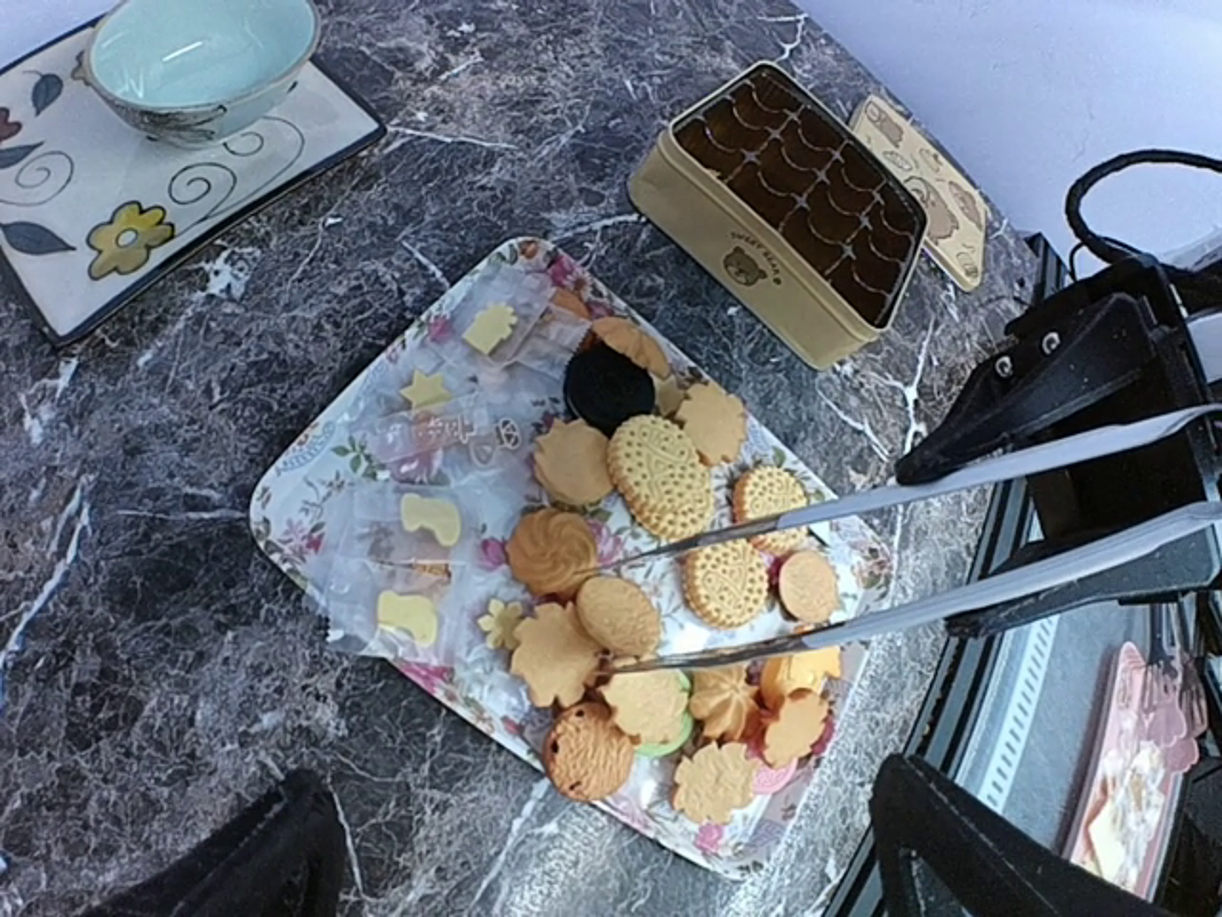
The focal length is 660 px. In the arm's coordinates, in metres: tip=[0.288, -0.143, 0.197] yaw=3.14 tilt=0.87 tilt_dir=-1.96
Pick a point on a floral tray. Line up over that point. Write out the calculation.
Floral tray: pixel (329, 463)
Spot straight below the gripper: (427, 739)
Error right in the image: about -0.050 m
Error up in the image: about 0.114 m
Image right, in the arm's axes = (cos(yaw), sin(yaw)) = (cos(3.14), sin(3.14)) = (-1.000, 0.002)
Image up, in the arm's axes = (-sin(yaw), cos(yaw)) = (-0.002, -1.000)
Move = error right * image right + error up * image up = -0.050 * (-1.000, 0.002) + 0.114 * (-0.002, -1.000) = (0.050, -0.114) m
Target = tip + move = (0.288, -0.143) + (0.050, -0.114) = (0.338, -0.257) m
Distance to move = sqrt(0.050^2 + (-0.114)^2) = 0.124 m
Lined up to begin with (within 0.02 m)? 0.124 >= 0.02, so no
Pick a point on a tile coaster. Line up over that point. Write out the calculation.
Tile coaster: pixel (107, 205)
Spot straight below the gripper: (427, 739)
Error right in the image: about -0.193 m
Error up in the image: about 0.230 m
Image right, in the arm's axes = (cos(yaw), sin(yaw)) = (cos(3.14), sin(3.14)) = (-1.000, 0.002)
Image up, in the arm's axes = (-sin(yaw), cos(yaw)) = (-0.002, -1.000)
Move = error right * image right + error up * image up = -0.193 * (-1.000, 0.002) + 0.230 * (-0.002, -1.000) = (0.193, -0.230) m
Target = tip + move = (0.288, -0.143) + (0.193, -0.230) = (0.481, -0.373) m
Distance to move = sqrt(0.193^2 + (-0.230)^2) = 0.300 m
Lined up to begin with (within 0.02 m)? 0.300 >= 0.02, so no
